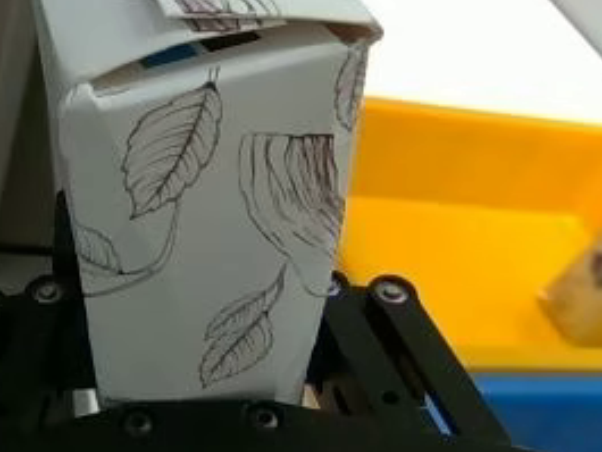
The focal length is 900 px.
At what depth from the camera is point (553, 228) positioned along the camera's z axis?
22.50 inches

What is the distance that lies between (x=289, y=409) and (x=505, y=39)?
0.708m

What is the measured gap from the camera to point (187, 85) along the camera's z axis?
96mm

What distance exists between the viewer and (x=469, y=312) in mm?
499

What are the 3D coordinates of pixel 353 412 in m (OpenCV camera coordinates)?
(0.007, 0.028, 0.144)

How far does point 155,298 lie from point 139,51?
0.116ft

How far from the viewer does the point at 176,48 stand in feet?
0.319

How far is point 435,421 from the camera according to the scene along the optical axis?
14.1cm

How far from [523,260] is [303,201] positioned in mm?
447

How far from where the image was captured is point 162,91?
0.314 feet

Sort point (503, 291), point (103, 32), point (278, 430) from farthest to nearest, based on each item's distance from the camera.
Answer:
1. point (503, 291)
2. point (278, 430)
3. point (103, 32)

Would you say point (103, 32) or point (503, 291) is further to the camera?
point (503, 291)

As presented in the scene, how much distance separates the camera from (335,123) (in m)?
0.107

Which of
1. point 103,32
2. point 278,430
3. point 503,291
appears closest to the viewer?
point 103,32

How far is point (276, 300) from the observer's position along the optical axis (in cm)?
12.3

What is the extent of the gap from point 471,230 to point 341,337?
0.411m

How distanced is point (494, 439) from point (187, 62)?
0.238ft

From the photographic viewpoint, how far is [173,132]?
0.100 m

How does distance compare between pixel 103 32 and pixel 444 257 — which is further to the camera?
pixel 444 257

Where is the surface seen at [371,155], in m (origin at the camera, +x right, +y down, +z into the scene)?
(0.039, -0.041, 0.520)

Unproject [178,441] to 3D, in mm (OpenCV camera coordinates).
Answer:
(-16, 28, 118)

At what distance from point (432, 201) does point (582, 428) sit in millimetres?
172
